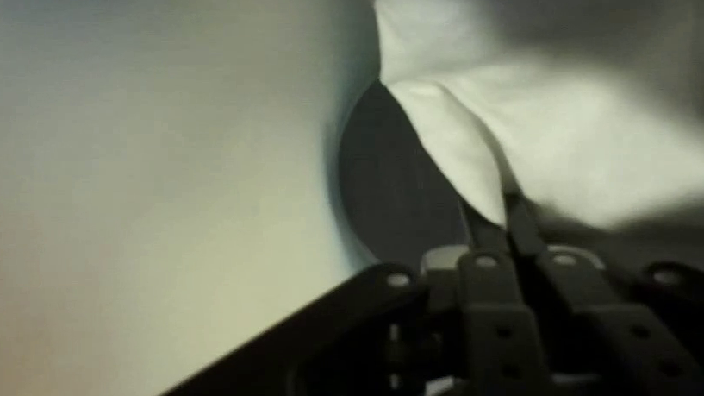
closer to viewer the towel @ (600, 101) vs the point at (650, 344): The point at (650, 344).
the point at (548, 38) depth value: 0.193 m.
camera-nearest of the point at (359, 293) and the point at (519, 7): The point at (359, 293).
